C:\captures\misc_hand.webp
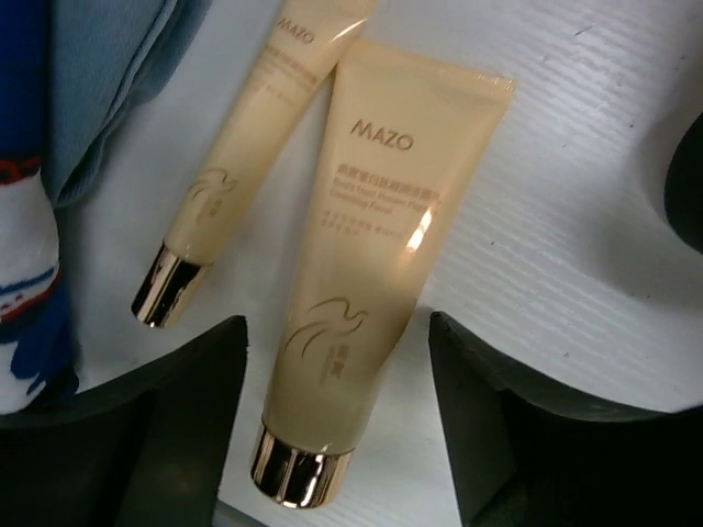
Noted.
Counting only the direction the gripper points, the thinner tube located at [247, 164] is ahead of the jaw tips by 2.9 centimetres.
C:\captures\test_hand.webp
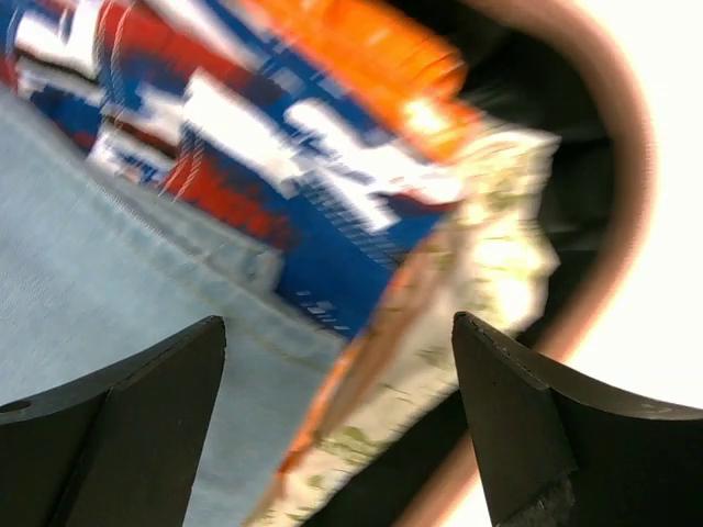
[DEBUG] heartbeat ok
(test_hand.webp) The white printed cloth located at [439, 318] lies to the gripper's right.
